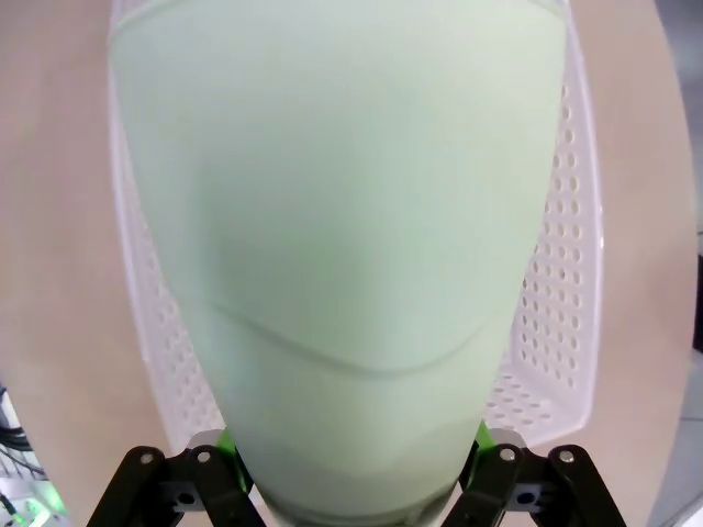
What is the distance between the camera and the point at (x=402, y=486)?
Looking through the camera, the point at (x=402, y=486) is about 89 mm away.
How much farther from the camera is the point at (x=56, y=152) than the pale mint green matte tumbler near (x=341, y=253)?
The depth gap between the pale mint green matte tumbler near (x=341, y=253) and the farther point at (x=56, y=152) is 131 mm.
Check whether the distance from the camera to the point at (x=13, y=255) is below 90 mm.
No.
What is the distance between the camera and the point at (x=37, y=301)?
Judging by eye, the point at (x=37, y=301) is 203 mm from the camera.
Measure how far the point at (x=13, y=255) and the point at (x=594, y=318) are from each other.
As the crow flies, the point at (x=13, y=255) to the point at (x=594, y=318) is 354 mm.
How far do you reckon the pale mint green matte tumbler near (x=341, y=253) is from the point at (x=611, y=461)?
The direct distance between the pale mint green matte tumbler near (x=341, y=253) and the point at (x=611, y=461) works out to 385 mm.
